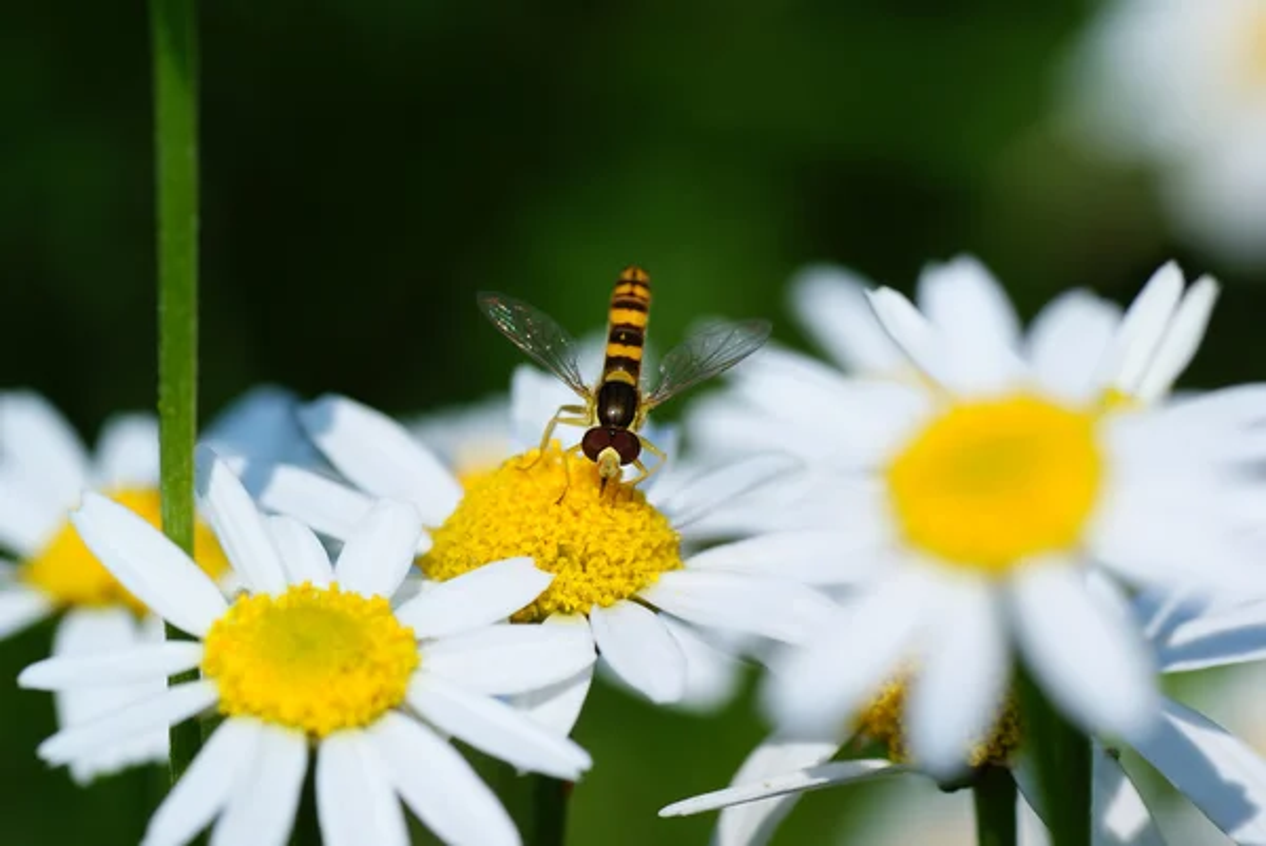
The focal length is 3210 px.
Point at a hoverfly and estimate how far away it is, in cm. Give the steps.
Location: (619, 370)
Endpoints: (492, 323), (754, 351)
Apparent span = √((754 − 492)² + (351 − 323)²) = 263 px
Physical span ≈ 1.3 cm
Distance from the camera = focal length × physical span ÷ apparent span = 3210 × 1.3 ÷ 263 = 15.9 cm
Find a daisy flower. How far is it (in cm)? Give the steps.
Location: (568, 545)
Endpoints: (281, 469), (804, 633)
Apparent span = √((804 − 281)² + (633 − 469)²) = 548 px
Physical span ≈ 2.4 cm
Distance from the camera = focal length × physical span ÷ apparent span = 3210 × 2.4 ÷ 548 = 14.1 cm
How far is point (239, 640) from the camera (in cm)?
12.9
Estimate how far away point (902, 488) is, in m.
0.121
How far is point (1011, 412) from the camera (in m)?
0.124
